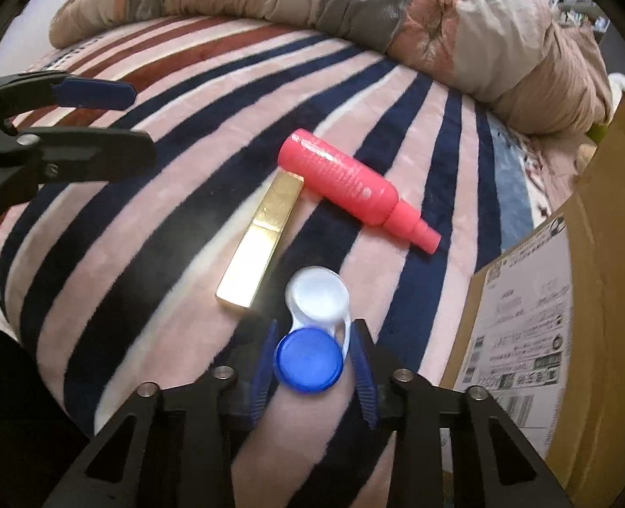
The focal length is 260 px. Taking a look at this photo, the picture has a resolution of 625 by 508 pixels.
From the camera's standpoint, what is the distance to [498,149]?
0.303 meters

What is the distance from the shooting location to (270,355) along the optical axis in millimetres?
99

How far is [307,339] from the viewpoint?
0.109m

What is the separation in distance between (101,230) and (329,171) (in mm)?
154

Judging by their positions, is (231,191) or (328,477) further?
(231,191)

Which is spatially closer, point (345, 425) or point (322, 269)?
point (345, 425)

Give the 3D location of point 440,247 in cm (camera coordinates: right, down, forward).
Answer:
(9.5, -0.5, 17.4)

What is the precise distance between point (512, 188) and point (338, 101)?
0.812 feet

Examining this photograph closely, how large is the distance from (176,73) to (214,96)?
0.095 m

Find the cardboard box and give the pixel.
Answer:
(581, 310)

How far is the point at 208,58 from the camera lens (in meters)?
0.252

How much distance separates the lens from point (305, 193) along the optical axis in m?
0.170

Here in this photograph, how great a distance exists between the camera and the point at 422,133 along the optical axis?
24.9 centimetres

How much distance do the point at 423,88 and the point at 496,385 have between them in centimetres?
43.6

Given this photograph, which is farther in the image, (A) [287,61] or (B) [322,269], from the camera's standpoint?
(A) [287,61]

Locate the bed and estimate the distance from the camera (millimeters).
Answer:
(164, 248), 132 millimeters

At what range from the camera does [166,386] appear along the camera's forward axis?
0.325ft

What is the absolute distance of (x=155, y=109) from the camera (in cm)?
18.4

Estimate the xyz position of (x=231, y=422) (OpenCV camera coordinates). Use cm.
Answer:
(-2.4, 5.1, 6.2)
